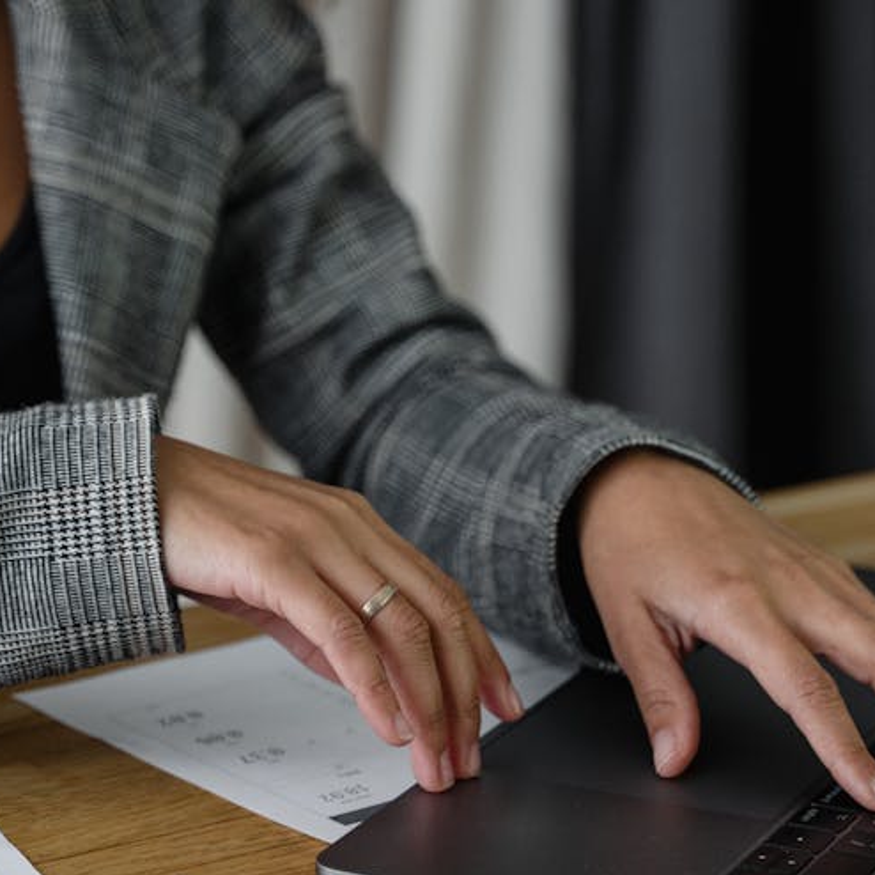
The camera sees the paper with chart @ <261, 730> at a depth of 1.054 metres.
